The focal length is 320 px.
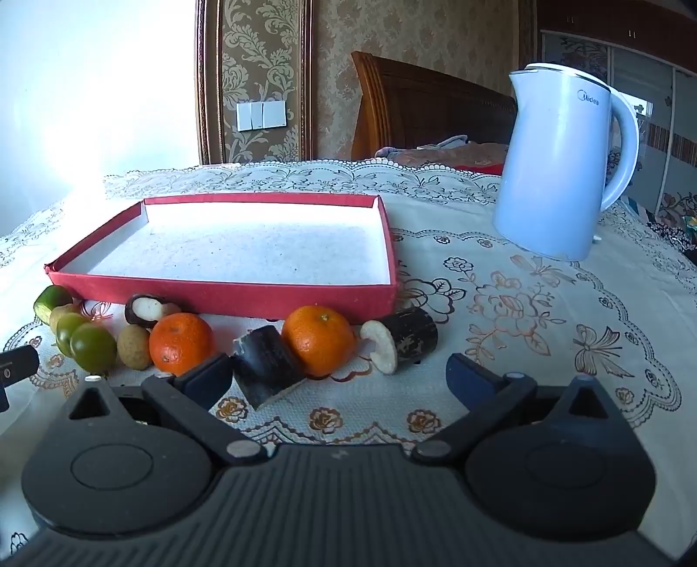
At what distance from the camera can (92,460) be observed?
4.1 centimetres

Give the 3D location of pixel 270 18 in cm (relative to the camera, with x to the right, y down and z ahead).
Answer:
(-21.5, -81.7, 77.4)

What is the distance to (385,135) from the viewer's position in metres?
1.18

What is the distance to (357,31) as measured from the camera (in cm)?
104.5

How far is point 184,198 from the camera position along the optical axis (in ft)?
1.23

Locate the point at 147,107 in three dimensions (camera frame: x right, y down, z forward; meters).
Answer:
(-0.551, -0.488, 0.727)

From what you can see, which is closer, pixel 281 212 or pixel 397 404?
pixel 397 404

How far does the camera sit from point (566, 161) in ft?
0.93

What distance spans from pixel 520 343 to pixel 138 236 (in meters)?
0.42

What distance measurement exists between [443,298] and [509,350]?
0.07 metres

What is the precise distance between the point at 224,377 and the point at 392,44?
1.55 metres

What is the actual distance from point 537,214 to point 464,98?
162.7cm

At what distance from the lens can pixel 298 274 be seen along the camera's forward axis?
280mm

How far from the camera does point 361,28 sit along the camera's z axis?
1048 millimetres

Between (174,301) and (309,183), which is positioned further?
(309,183)

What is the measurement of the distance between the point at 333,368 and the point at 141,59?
0.99 m

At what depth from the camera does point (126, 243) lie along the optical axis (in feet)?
1.10

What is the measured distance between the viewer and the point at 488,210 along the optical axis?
1.470 feet

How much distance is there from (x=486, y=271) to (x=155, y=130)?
935 millimetres

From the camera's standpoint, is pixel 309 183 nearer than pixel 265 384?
No

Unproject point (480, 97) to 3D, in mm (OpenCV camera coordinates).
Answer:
(900, -1122, 1687)

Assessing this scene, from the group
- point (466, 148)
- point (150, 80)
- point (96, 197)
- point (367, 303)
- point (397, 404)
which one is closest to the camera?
point (397, 404)

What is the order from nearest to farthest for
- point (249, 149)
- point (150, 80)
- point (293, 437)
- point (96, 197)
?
1. point (293, 437)
2. point (96, 197)
3. point (150, 80)
4. point (249, 149)
